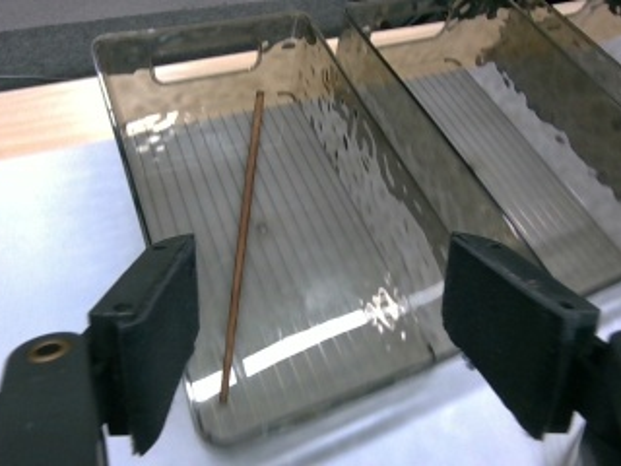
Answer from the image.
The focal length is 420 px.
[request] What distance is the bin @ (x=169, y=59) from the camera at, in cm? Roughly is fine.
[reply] 30 cm
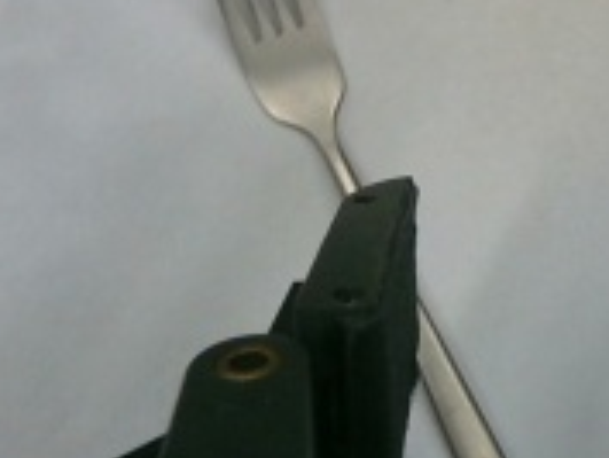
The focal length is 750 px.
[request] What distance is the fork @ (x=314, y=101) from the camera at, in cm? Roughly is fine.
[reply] 20 cm
